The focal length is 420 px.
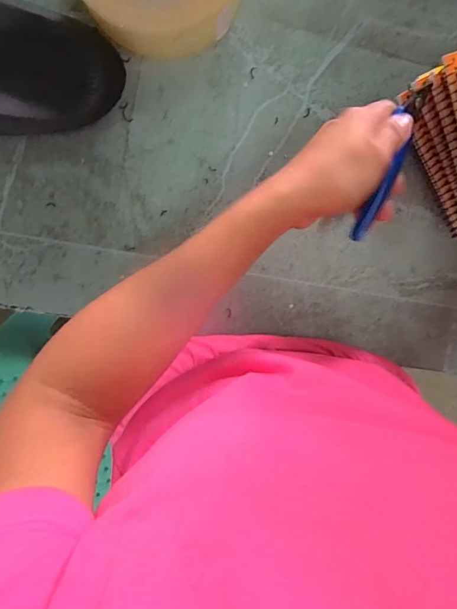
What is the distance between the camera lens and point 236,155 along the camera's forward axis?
1.117 ft

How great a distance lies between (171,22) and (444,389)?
4.646ft

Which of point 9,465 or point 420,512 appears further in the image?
point 9,465

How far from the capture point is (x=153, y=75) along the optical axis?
0.321 m

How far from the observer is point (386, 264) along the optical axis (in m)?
0.371

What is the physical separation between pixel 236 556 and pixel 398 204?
0.304 m

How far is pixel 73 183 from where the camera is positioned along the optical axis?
0.338 metres

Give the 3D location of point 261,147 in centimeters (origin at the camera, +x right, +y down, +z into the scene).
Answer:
(2.8, -13.5, 34.0)

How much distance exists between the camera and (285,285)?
1.212 feet

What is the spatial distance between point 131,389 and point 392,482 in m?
0.158

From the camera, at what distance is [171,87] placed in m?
0.324

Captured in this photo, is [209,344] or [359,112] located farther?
[209,344]

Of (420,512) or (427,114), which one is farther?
(427,114)

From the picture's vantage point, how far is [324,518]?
167 mm

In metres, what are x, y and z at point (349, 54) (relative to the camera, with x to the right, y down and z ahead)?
(0.101, -0.209, 0.323)

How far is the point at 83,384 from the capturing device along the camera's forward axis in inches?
9.85

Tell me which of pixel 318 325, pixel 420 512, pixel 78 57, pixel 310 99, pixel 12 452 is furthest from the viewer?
pixel 318 325

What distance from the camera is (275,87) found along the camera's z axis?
32.9cm

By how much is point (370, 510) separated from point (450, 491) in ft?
0.134

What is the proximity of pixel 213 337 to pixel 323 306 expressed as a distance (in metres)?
0.102

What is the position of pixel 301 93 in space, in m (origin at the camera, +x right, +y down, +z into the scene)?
(0.061, -0.178, 0.331)

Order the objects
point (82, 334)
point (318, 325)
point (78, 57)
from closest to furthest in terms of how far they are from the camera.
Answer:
1. point (82, 334)
2. point (78, 57)
3. point (318, 325)

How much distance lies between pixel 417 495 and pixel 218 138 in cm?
28.2
